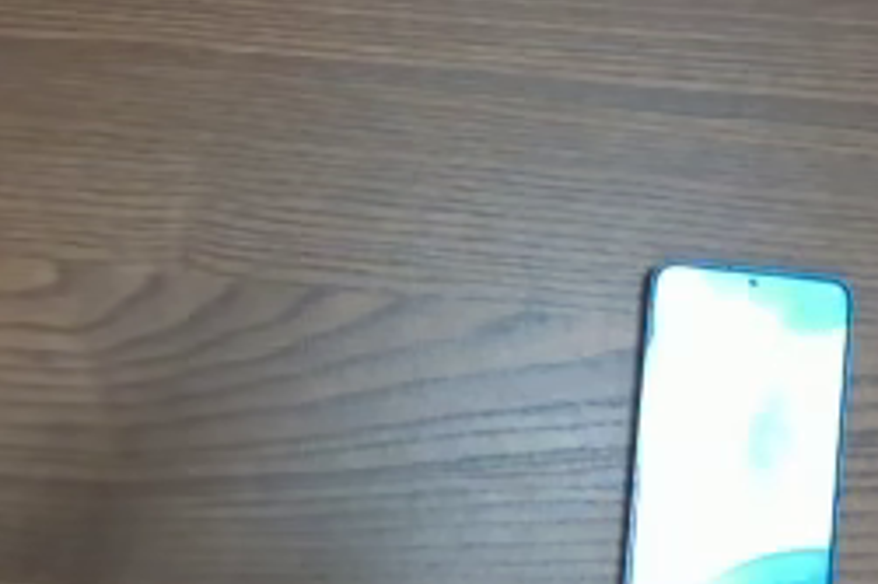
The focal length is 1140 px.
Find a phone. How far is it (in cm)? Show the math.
Position in the image: (746, 326)
Edges: (635, 474), (837, 491)
Span in pixels = sqrt((837 - 635)^2 + (491 - 474)^2) = 203 px
Real span ≈ 7.4 cm
Depth = focal length * real span / span in pixels = 1140 * 7.4 / 203 = 41.6 cm
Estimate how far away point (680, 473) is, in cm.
41.9
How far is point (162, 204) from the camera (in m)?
0.436
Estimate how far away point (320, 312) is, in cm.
43.2
